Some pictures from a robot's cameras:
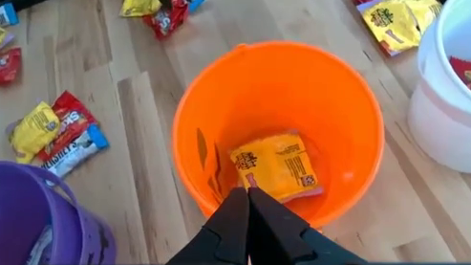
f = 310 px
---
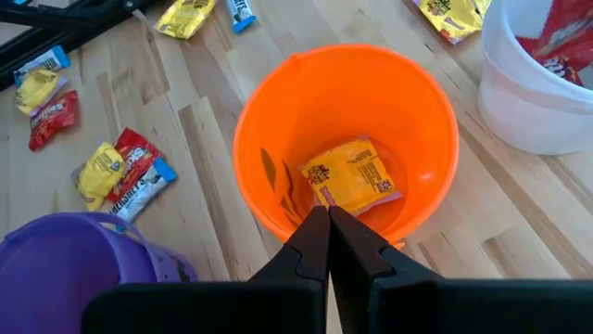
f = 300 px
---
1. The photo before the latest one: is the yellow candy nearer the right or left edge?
left
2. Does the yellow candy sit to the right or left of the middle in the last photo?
left
